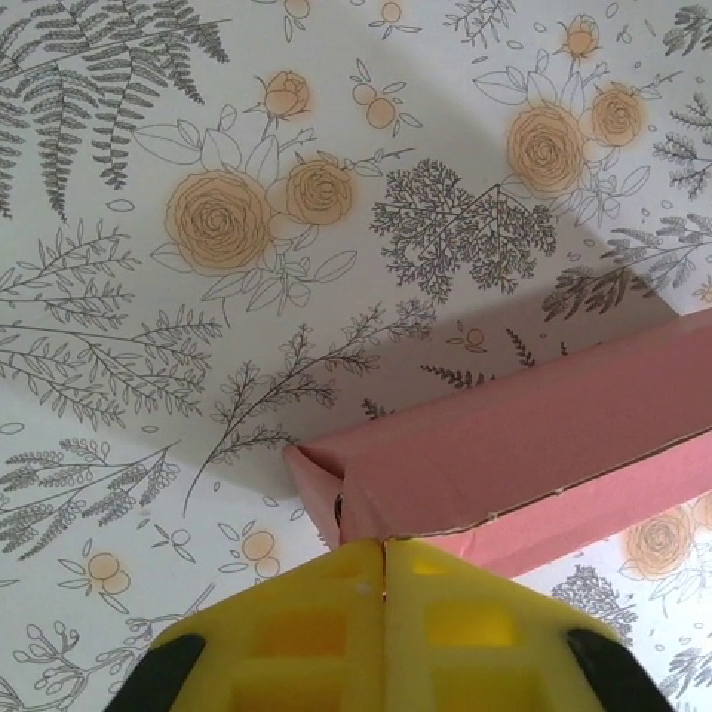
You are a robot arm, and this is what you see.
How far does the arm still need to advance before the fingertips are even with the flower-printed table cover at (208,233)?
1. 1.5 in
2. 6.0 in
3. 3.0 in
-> 2
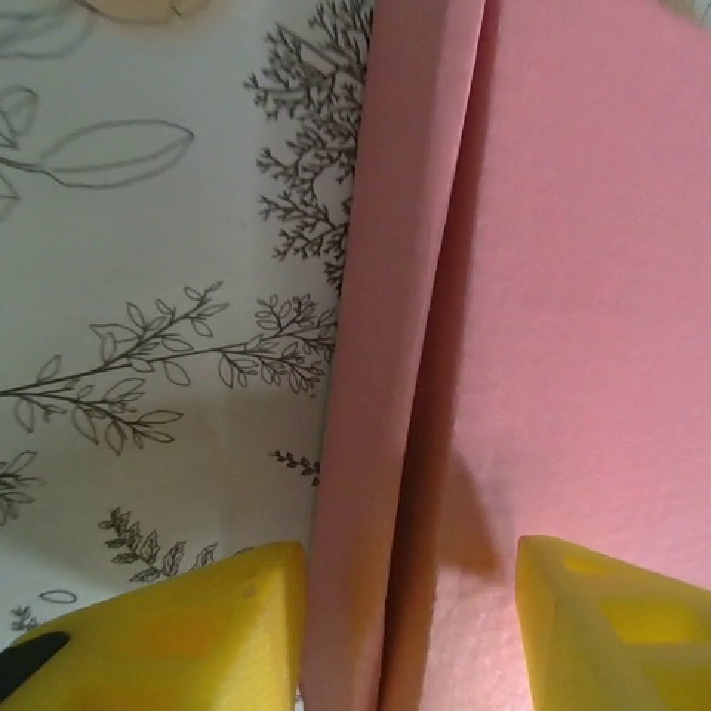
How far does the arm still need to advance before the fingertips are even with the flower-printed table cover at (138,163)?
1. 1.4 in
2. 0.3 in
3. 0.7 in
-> 3
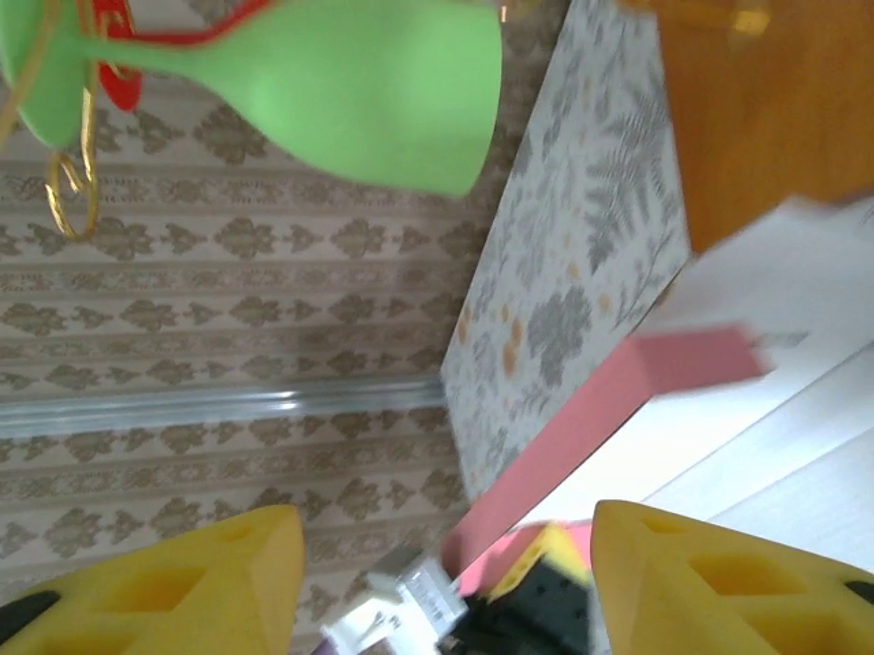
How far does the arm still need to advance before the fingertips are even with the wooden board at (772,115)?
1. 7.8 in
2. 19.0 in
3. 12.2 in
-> 1
